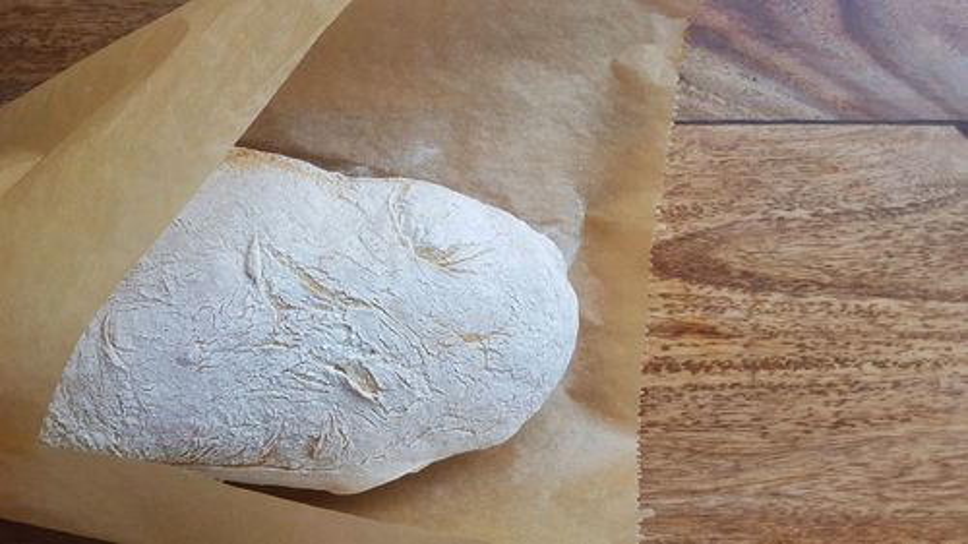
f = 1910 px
> Depth reading at the floured crust?
The depth is 77.3 cm.
> Planning a pinch grasp on the floured crust: how wide is it?
The floured crust: about 13.6 cm.
